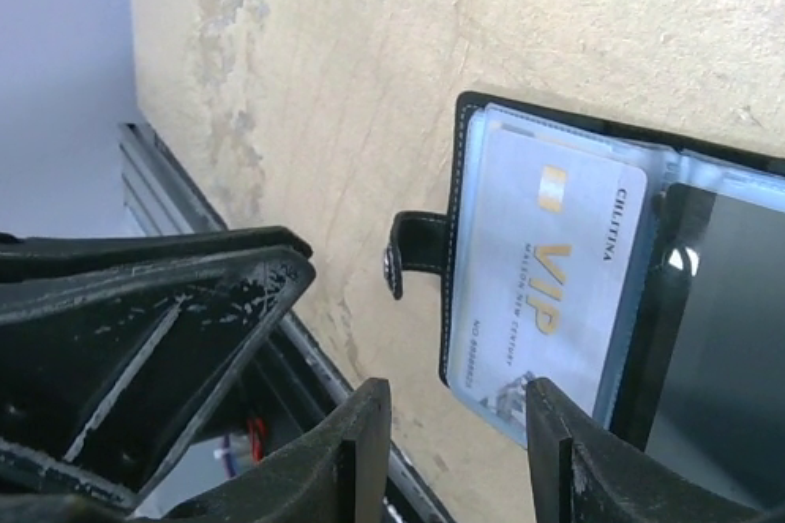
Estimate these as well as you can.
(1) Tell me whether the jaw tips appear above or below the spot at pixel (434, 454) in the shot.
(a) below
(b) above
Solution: b
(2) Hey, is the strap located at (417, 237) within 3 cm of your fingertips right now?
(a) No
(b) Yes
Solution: a
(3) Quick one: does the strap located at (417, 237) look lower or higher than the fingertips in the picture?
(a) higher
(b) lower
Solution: a
